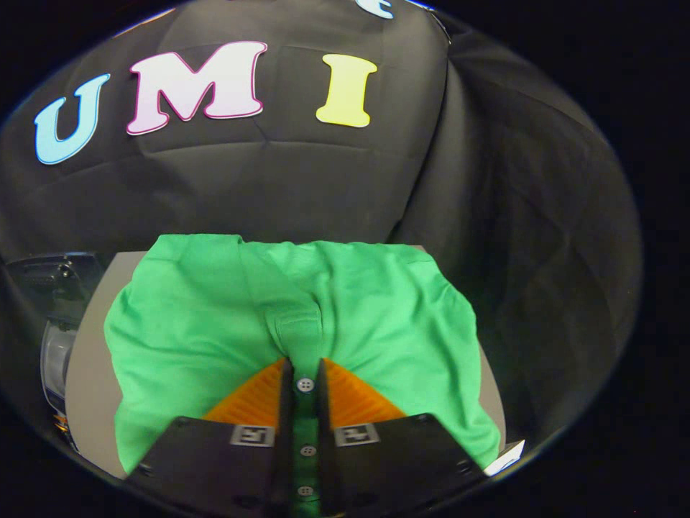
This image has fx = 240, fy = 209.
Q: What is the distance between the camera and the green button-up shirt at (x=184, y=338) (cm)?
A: From the lens, the green button-up shirt at (x=184, y=338) is about 12.2 cm away.
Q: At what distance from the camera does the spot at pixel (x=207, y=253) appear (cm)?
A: The camera depth at the spot at pixel (x=207, y=253) is 18.2 cm.
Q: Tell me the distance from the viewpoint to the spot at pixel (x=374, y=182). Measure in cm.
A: Judging by eye, the spot at pixel (x=374, y=182) is 76.6 cm from the camera.
